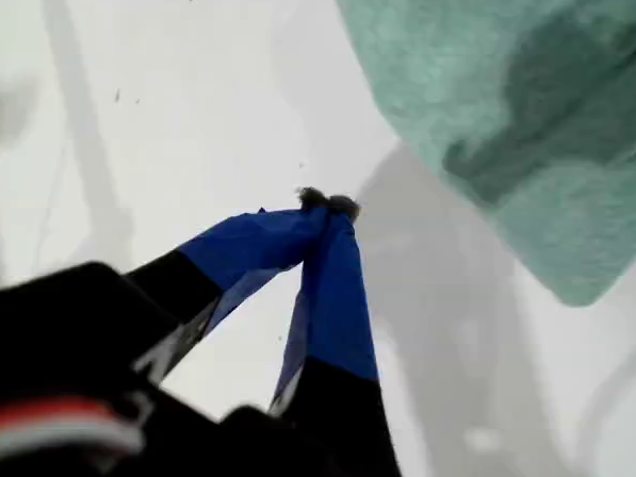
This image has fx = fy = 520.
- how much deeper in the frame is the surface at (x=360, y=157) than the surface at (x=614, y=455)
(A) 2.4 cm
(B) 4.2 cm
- B
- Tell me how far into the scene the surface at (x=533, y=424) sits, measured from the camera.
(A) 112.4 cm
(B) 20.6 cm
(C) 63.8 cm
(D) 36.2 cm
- B
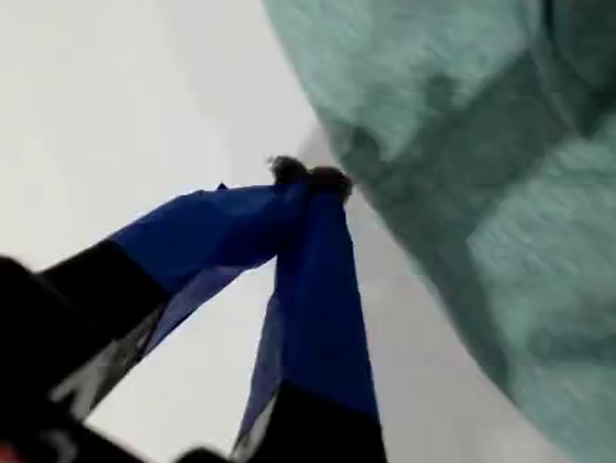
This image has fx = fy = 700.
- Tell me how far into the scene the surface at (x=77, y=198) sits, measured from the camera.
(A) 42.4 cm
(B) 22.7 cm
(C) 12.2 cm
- B
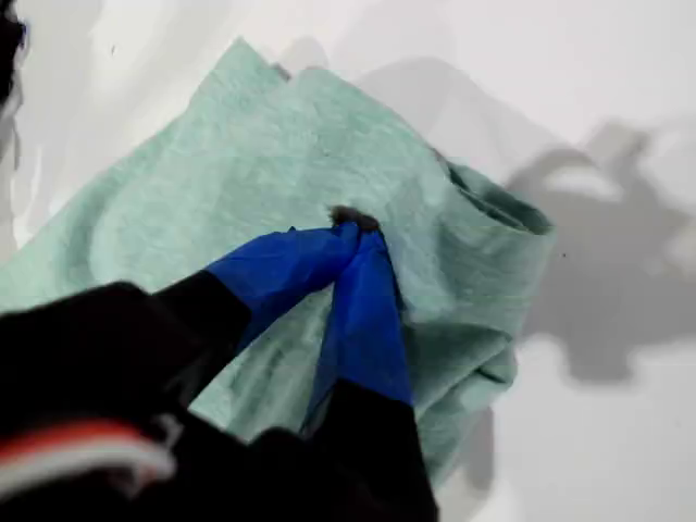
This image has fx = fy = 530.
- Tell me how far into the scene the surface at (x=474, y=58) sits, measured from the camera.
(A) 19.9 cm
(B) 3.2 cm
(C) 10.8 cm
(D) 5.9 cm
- A
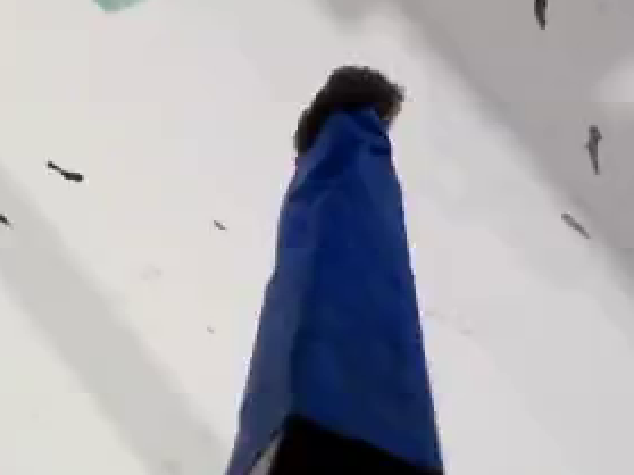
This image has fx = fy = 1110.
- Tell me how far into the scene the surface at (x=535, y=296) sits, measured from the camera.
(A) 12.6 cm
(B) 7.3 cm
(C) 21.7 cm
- C
